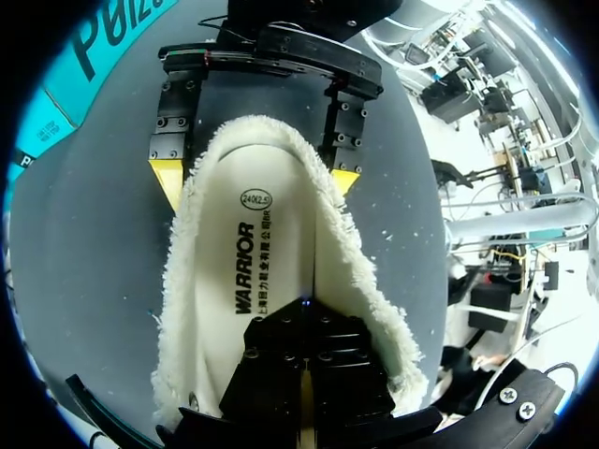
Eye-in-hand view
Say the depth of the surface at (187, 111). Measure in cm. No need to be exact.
Roughly 7 cm
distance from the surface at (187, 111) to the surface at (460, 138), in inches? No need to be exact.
Roughly 111 in
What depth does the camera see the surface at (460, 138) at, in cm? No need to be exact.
Roughly 174 cm
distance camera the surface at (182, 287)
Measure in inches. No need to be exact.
Roughly 3 in
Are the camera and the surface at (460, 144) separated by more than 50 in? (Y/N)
Y
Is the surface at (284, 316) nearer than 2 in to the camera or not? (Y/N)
N
